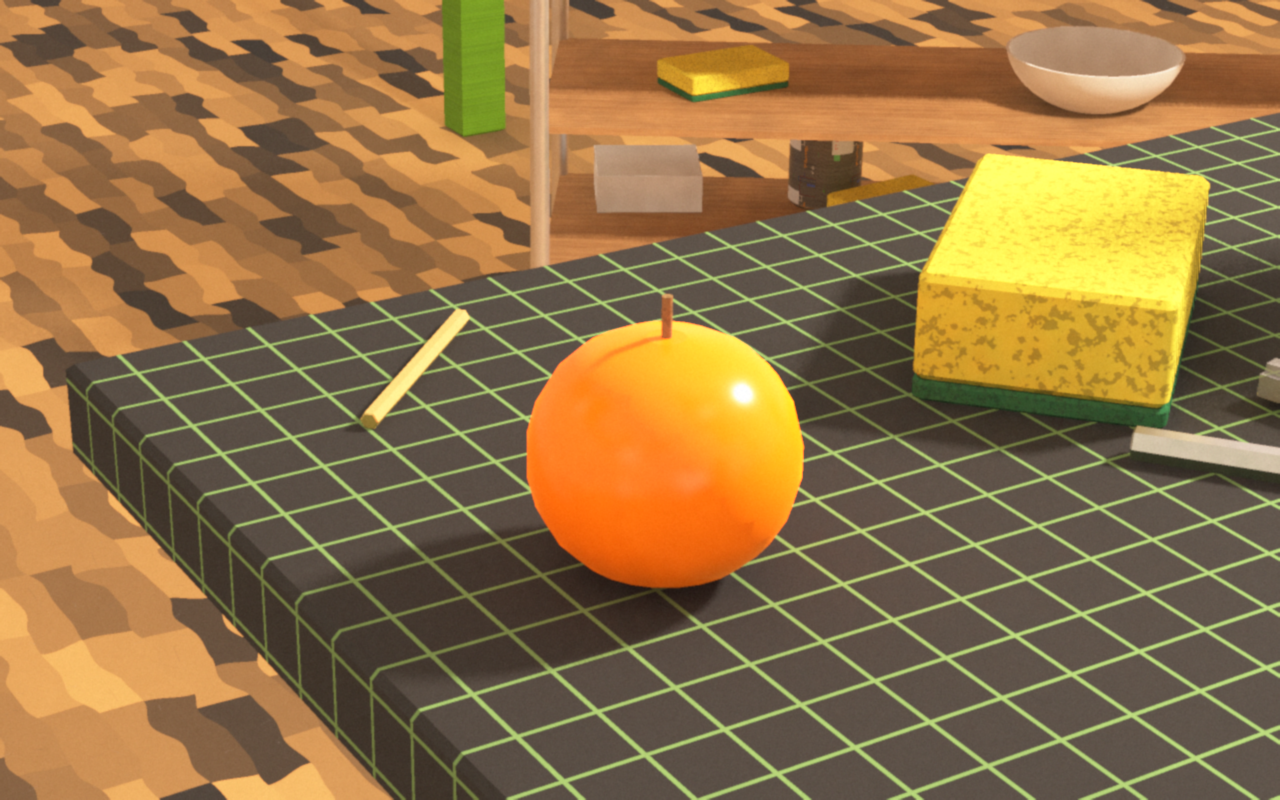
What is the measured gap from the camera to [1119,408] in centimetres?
67.7

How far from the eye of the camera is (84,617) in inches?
93.21

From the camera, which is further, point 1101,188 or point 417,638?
point 1101,188

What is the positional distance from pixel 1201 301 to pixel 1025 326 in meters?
0.109

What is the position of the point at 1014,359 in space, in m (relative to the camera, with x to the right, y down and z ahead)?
(0.101, -0.011, 0.680)

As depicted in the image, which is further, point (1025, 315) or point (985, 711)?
point (1025, 315)

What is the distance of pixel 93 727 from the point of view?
7.193 ft

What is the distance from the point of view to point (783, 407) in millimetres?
578

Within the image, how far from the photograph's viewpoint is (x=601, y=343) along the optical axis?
0.581m

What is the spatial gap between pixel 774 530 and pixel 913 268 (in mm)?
221

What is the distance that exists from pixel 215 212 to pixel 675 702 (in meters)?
2.889

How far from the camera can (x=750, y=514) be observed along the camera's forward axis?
0.568 meters

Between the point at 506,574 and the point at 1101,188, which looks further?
the point at 1101,188

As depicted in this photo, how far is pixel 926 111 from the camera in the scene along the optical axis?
2366mm

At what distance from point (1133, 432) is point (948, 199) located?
199 mm

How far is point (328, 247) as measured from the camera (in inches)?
127.91

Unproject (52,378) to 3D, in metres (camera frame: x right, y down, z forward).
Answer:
(-0.669, -0.024, 2.864)

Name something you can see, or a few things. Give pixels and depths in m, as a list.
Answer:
- sponge (1062, 291): 0.669 m
